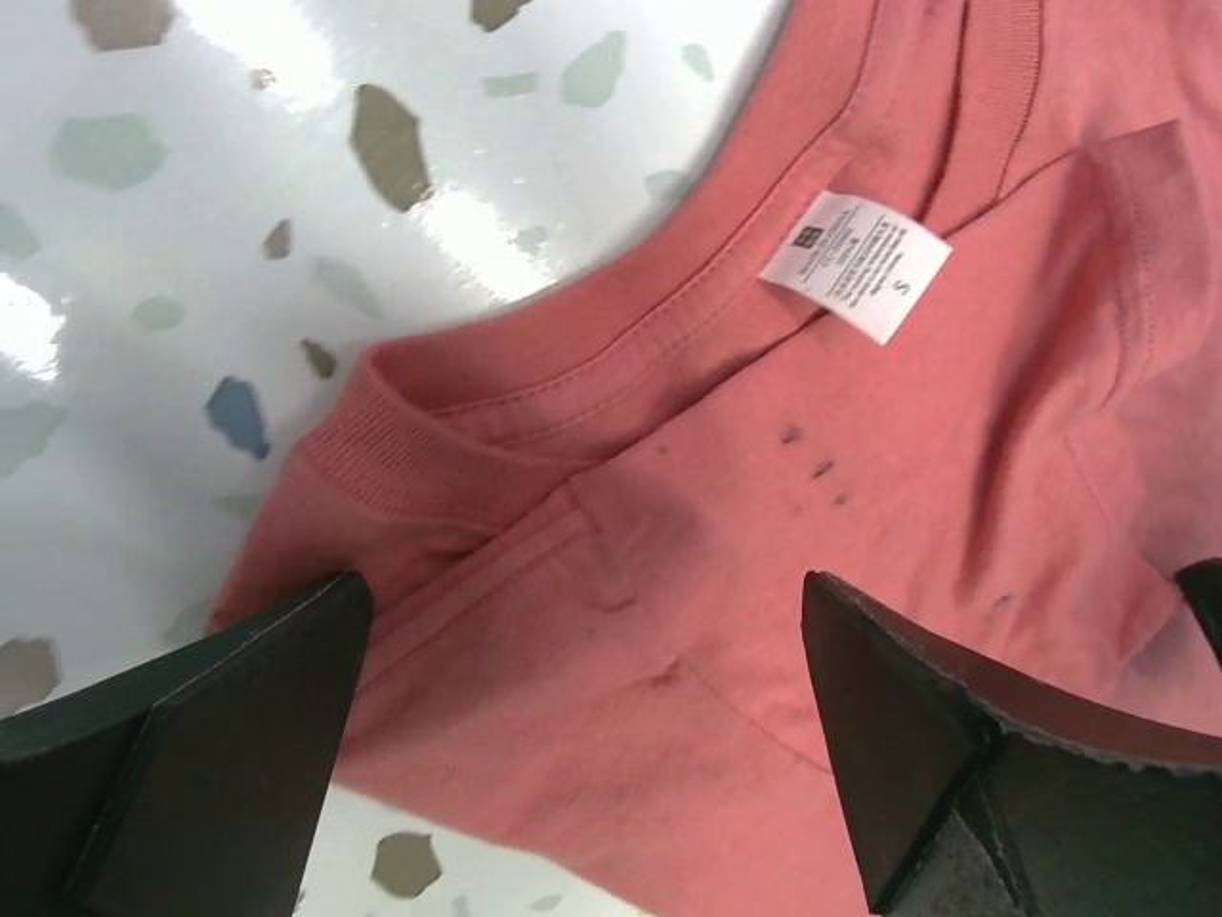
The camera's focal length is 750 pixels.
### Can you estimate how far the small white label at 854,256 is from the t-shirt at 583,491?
~0.076 metres

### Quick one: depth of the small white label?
~0.158 metres

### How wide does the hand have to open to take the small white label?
~0.032 metres

